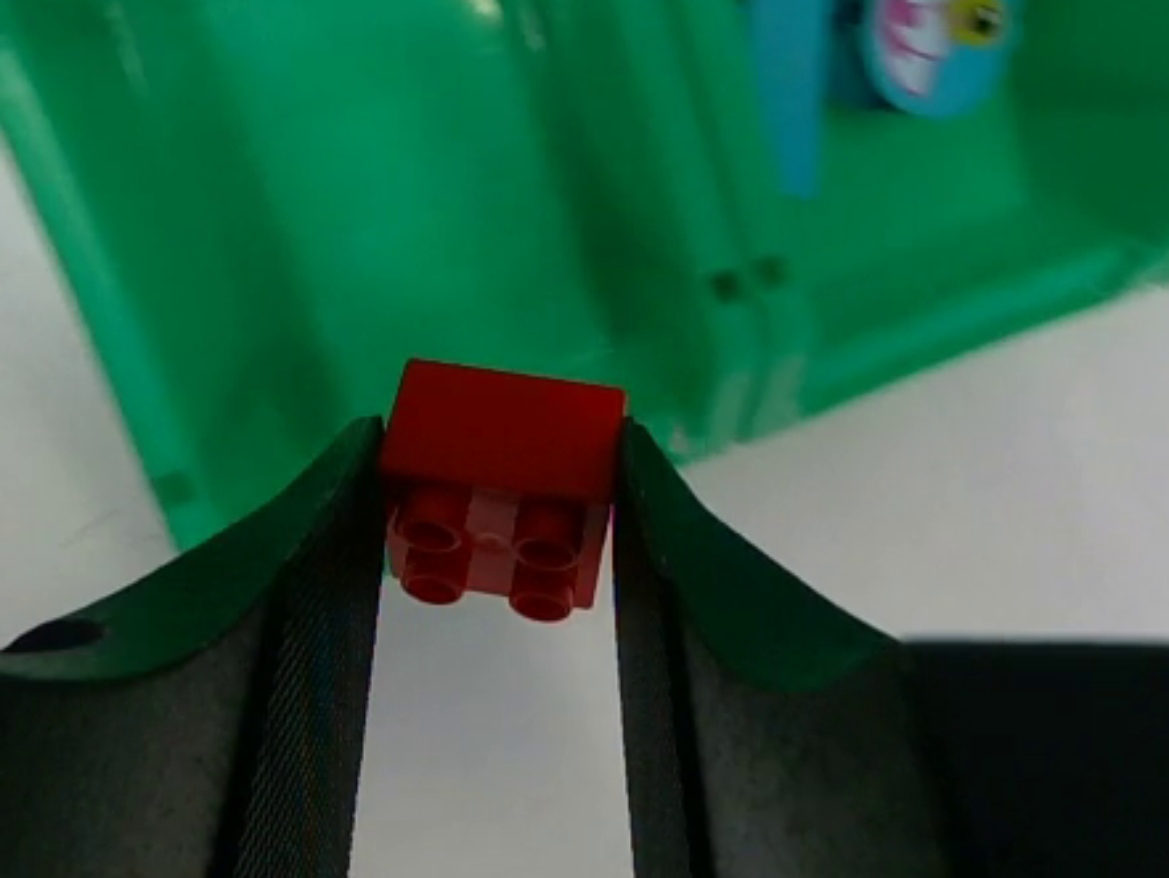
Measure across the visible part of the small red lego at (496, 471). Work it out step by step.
Real span ≈ 3.1 cm
Edges: (480, 589), (510, 376)
Apparent span = sqrt((510 - 480)^2 + (589 - 376)^2) = 215 px
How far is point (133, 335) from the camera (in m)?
0.188
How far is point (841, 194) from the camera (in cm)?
28.1
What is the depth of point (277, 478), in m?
0.241
